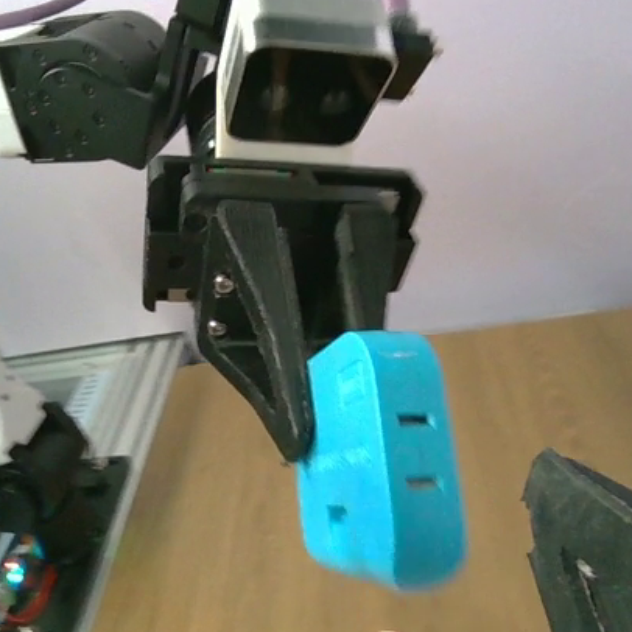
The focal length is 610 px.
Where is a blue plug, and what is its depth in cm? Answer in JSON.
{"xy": [377, 478], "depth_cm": 12.7}
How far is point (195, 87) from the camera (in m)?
0.30
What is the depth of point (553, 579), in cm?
8.8
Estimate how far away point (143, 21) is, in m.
0.30
